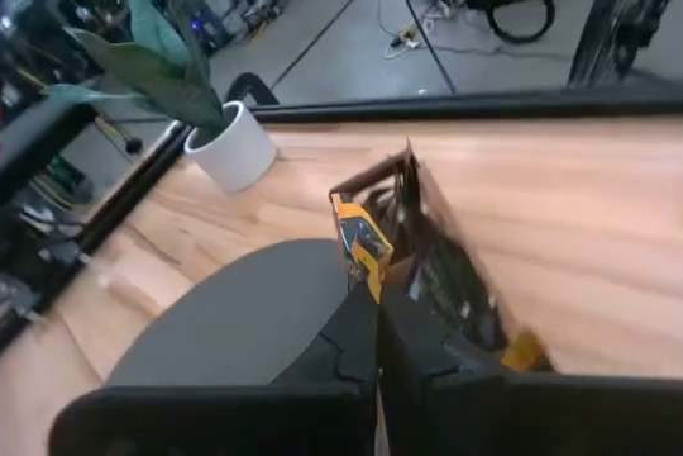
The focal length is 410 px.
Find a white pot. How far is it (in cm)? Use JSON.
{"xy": [234, 158], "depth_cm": 49.6}
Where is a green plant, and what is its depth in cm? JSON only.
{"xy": [158, 65], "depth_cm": 40.8}
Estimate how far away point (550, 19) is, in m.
1.751
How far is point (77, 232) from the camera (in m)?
0.682
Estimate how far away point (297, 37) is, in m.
3.578
